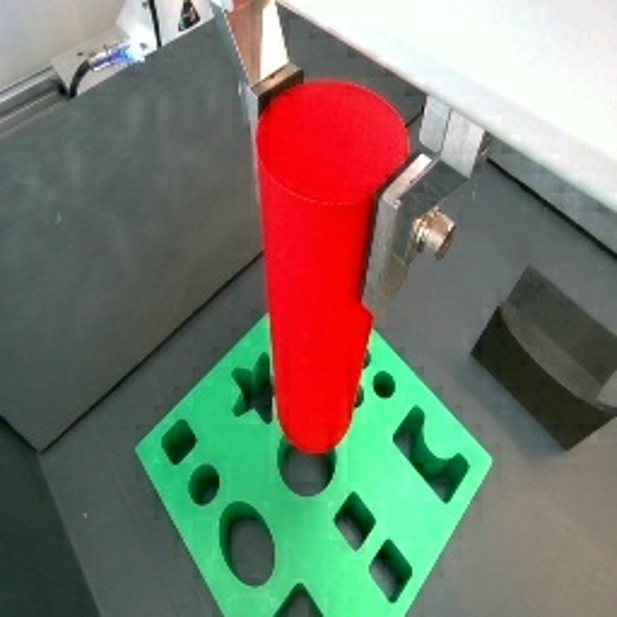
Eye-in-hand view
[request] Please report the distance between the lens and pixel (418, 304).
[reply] 46.6 cm, roughly.
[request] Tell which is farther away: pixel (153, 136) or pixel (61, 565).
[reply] My answer is pixel (153, 136).
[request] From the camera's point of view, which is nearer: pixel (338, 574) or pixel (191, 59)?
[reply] That's pixel (338, 574).
